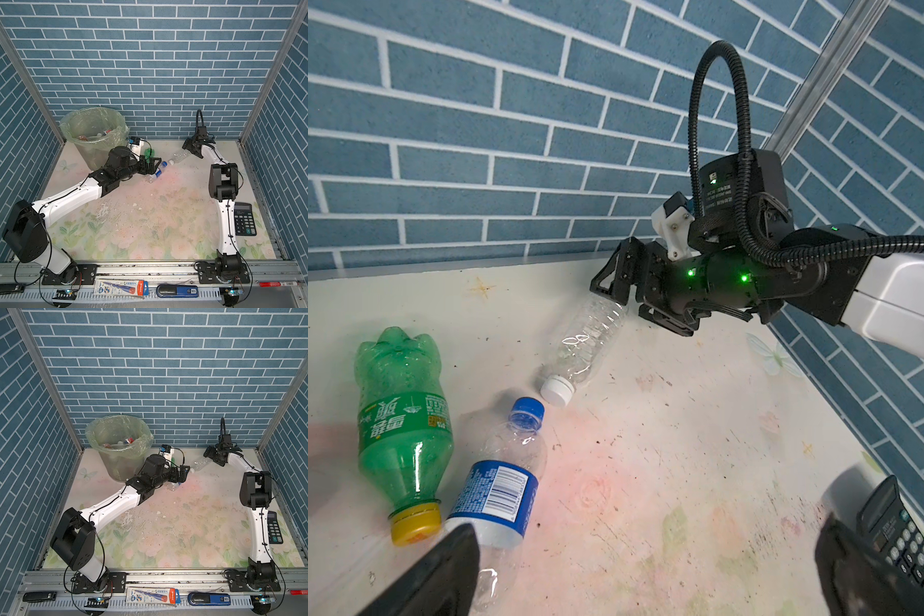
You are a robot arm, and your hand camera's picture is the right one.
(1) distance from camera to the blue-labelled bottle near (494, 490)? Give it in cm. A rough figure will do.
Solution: 26 centimeters
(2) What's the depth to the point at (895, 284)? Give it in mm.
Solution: 212 millimeters
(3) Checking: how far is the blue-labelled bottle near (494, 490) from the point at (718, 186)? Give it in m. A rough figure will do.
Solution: 0.30 meters
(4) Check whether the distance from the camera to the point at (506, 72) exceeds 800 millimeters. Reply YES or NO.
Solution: NO
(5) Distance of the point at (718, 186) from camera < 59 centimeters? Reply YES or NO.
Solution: YES
